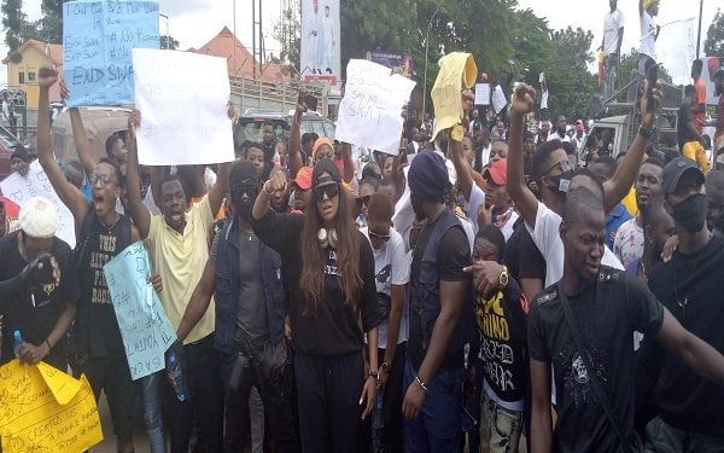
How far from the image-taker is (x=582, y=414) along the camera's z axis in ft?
8.64

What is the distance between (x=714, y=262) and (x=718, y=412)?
0.58 meters

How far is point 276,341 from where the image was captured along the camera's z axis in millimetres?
4254

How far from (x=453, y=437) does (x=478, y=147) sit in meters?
7.63

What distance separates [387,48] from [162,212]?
34512mm

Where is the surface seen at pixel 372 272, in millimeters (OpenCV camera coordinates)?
(57, 253, 3994)

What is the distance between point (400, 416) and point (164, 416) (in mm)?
1522

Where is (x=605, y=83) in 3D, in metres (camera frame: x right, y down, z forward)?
(4.39, -2.57, 13.04)

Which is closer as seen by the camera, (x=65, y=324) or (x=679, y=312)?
(x=679, y=312)

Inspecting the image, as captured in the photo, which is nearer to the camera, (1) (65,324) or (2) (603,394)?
(2) (603,394)

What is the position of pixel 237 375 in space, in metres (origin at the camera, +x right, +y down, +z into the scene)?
(-0.73, 0.86, 4.20)

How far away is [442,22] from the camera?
136ft

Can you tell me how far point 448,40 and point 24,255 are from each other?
4035cm

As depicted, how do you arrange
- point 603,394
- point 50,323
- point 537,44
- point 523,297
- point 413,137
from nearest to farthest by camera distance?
point 603,394
point 523,297
point 50,323
point 413,137
point 537,44

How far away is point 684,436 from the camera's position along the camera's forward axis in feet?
9.24

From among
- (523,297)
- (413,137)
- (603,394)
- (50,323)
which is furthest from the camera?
(413,137)

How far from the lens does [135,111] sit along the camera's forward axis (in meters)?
4.37

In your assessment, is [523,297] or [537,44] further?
[537,44]

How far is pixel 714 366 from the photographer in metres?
2.60

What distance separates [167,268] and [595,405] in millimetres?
2769

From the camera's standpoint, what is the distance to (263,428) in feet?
15.0

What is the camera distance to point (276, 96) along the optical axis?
30125 millimetres

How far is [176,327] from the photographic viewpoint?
14.5 feet
